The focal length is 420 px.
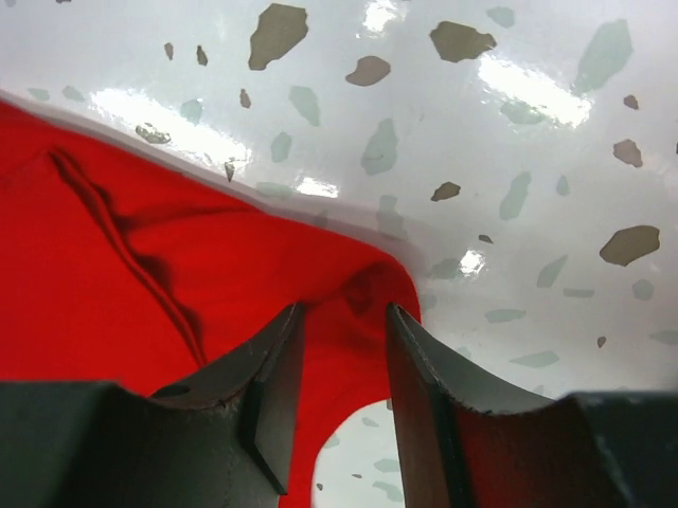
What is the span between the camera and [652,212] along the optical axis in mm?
139

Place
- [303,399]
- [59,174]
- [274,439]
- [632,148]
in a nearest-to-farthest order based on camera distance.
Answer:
[274,439], [632,148], [59,174], [303,399]

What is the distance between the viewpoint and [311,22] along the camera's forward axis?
0.430ft

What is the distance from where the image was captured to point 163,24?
0.139 metres

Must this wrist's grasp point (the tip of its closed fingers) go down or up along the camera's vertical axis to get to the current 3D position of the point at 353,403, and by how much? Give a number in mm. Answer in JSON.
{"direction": "down", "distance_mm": 49}

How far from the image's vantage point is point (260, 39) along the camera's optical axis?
0.136 metres

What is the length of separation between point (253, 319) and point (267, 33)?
0.345ft

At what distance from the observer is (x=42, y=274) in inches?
7.13

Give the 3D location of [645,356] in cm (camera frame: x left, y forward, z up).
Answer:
(-11.9, 16.4, -3.8)

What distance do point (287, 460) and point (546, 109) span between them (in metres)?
0.129

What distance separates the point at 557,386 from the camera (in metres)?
0.178

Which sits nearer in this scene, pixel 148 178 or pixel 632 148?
pixel 632 148

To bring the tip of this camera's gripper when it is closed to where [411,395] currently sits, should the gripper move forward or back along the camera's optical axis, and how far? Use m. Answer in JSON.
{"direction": "back", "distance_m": 0.061}

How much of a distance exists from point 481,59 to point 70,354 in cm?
22.2

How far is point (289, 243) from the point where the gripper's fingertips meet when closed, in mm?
32

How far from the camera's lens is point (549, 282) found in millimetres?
157

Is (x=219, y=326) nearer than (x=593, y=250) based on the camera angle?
No

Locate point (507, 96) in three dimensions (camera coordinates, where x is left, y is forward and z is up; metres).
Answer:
(-0.051, 0.131, 0.052)

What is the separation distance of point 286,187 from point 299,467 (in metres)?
0.155

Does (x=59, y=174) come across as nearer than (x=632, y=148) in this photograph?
No

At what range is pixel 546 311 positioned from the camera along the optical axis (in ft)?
0.533

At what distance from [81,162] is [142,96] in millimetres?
36

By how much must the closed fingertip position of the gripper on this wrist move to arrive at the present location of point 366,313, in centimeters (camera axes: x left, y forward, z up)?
(-0.9, 1.5, -0.3)

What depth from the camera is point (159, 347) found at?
0.607ft

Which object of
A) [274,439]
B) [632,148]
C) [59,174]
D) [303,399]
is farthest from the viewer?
[303,399]

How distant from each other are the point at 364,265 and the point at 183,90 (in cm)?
9.0

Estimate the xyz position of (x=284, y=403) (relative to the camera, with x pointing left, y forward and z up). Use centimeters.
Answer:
(1.5, 10.1, -3.5)
